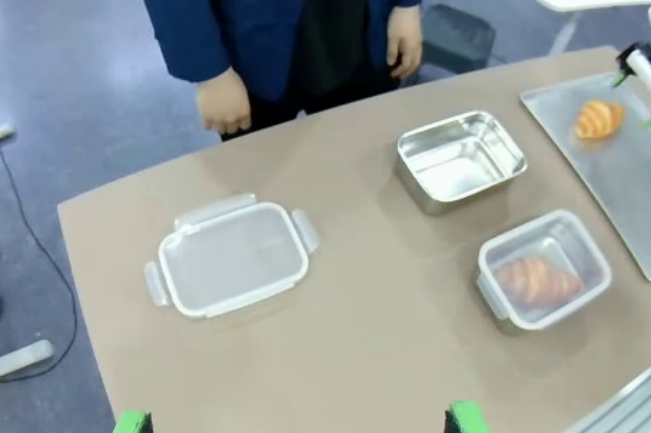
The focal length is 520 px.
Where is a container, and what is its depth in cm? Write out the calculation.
Location: (451, 160)
Opposite edges: (439, 121), (475, 194)
Size in the image = sqrt((475 - 439)^2 + (194 - 121)^2) = 81 px
Real size ≈ 12.6 cm
Depth = focal length * real size / size in the image = 520 * 12.6 / 81 = 80.9 cm
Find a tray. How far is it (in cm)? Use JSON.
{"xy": [638, 176], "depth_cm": 80.0}
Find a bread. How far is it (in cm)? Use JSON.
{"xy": [601, 117], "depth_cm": 79.7}
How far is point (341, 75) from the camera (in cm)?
79.5
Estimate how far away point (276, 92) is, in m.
0.787
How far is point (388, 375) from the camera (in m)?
0.640
